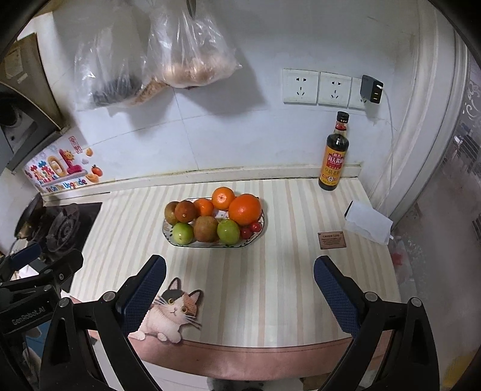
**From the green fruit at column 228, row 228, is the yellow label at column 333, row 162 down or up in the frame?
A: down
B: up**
B

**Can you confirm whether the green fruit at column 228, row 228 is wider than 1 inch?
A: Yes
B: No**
A

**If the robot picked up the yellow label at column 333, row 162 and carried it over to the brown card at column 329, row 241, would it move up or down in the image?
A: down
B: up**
A

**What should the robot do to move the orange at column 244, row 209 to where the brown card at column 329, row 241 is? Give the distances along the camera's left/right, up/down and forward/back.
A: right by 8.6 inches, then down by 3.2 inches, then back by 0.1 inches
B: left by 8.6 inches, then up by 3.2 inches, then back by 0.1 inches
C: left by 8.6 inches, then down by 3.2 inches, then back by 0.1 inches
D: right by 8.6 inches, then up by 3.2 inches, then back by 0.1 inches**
A

